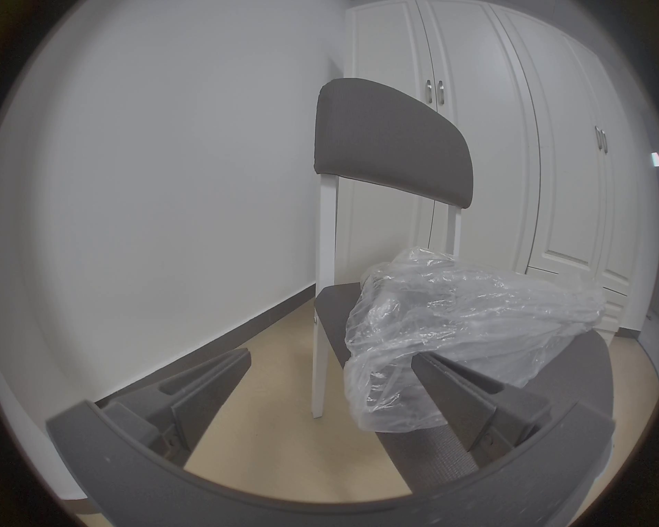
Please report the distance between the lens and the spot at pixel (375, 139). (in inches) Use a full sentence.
Along the camera's viewing axis, the spot at pixel (375, 139) is 9.1 inches out.
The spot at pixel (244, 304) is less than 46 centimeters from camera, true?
no
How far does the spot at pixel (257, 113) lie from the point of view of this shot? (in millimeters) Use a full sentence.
The spot at pixel (257, 113) sits 543 millimeters from the camera.
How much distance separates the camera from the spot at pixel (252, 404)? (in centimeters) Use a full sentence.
Seen from the camera, the spot at pixel (252, 404) lies at a depth of 43.0 centimeters.
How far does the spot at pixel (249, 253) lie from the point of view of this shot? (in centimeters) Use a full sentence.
The spot at pixel (249, 253) sits 67.7 centimeters from the camera.
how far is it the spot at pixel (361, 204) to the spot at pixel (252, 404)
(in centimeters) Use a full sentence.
The direct distance between the spot at pixel (361, 204) and the spot at pixel (252, 404) works out to 81.6 centimeters.
